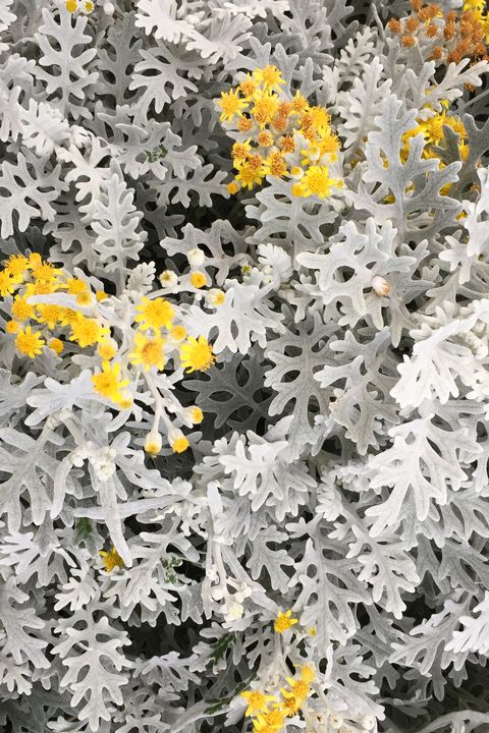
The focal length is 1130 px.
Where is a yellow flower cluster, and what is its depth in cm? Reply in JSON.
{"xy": [278, 135], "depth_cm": 35.3}
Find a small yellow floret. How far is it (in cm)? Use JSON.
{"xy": [315, 182], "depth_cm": 33.6}
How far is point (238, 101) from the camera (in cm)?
34.8
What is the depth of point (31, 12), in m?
0.389
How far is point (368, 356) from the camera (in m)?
0.342
